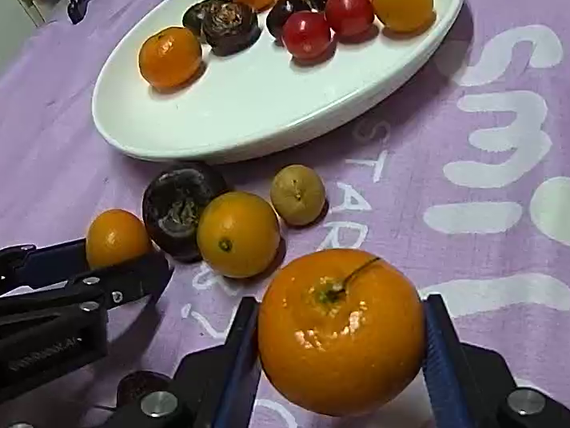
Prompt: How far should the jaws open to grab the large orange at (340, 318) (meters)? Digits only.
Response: 0.039

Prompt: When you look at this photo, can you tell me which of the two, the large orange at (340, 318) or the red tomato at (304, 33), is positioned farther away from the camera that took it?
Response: red tomato

